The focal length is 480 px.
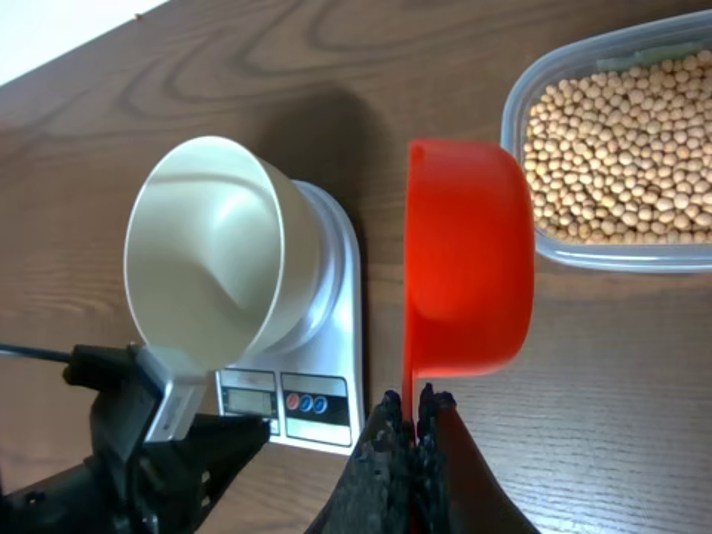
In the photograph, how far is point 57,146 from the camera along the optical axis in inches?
26.67

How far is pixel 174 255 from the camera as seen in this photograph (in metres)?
0.415

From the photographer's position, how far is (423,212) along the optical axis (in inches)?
3.90

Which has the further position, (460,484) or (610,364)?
(610,364)

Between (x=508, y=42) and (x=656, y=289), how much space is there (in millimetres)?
198

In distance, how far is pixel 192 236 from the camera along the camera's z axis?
419 mm

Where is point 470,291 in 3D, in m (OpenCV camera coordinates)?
(0.024, 0.005, 0.096)

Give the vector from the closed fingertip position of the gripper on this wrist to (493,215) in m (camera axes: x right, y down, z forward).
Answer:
(0.020, -0.045, 0.004)

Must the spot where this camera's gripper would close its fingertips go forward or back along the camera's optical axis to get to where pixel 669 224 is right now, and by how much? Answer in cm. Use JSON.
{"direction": "forward", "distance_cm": 13.2}

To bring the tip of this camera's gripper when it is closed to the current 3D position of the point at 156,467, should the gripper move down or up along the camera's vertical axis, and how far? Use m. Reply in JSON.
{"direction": "down", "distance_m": 0.078}

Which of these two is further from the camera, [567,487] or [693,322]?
[567,487]

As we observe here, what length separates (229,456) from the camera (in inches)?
13.15

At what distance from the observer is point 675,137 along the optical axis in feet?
0.756

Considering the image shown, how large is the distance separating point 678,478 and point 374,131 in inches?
12.50

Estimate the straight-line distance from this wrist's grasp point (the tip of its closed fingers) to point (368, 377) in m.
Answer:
0.293

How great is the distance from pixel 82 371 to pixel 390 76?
29.6cm

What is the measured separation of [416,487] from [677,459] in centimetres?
27.4

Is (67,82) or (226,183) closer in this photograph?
(226,183)

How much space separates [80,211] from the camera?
635mm

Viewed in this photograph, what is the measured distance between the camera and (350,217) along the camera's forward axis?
0.401 metres

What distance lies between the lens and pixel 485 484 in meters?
0.063

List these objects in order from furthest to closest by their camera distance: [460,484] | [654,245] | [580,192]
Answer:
[580,192], [654,245], [460,484]

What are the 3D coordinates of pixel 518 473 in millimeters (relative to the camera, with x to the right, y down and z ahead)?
(109, 138, 313)

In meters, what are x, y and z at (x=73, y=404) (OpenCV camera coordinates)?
(-0.343, 0.168, 0.619)

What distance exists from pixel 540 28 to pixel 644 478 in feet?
0.977

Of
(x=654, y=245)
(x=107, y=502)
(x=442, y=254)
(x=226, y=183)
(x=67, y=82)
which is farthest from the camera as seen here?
(x=67, y=82)

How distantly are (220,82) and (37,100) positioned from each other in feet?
1.239
